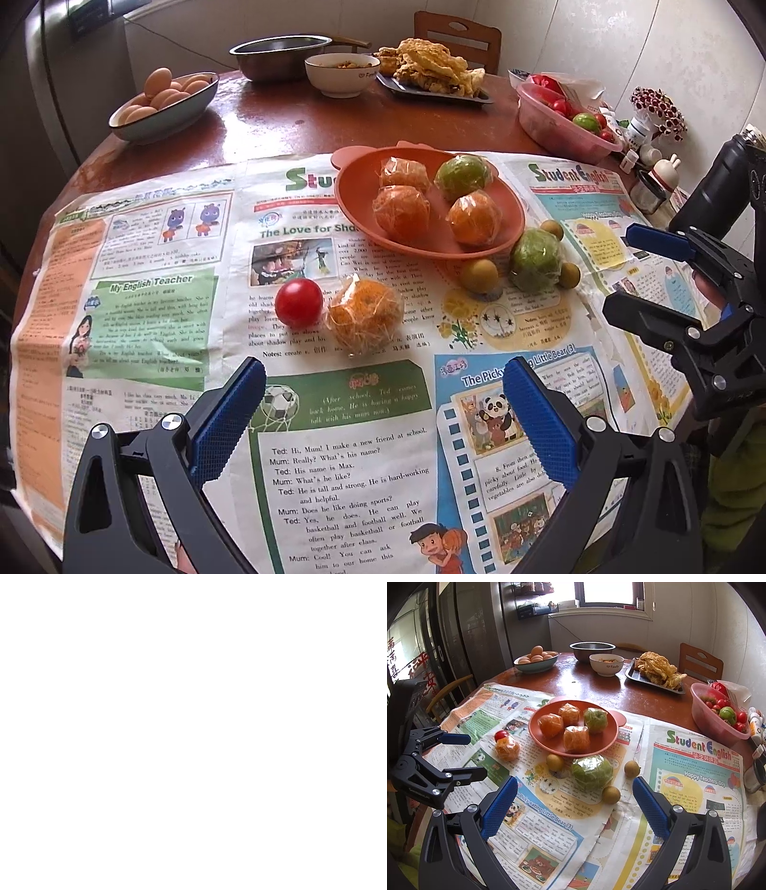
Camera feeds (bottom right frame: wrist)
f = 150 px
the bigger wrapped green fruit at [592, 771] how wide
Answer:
about 5.0 centimetres
